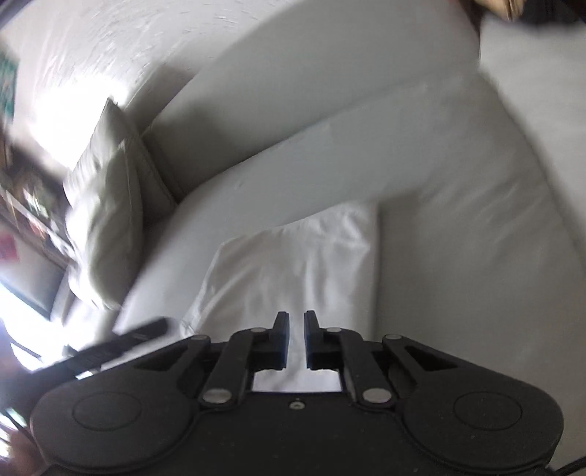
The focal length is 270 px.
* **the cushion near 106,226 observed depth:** 59.2 centimeters
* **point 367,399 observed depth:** 5.4 centimeters
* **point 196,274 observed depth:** 39.5 centimeters
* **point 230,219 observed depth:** 43.1 centimeters
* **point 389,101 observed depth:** 36.0 centimeters
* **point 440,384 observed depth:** 5.5 centimeters
